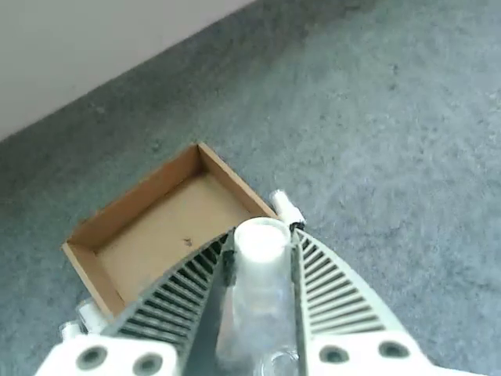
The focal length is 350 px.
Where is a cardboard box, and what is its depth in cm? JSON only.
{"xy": [193, 199], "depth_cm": 35.4}
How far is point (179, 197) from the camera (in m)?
0.36
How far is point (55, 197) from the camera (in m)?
0.37
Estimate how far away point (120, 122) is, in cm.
40.3
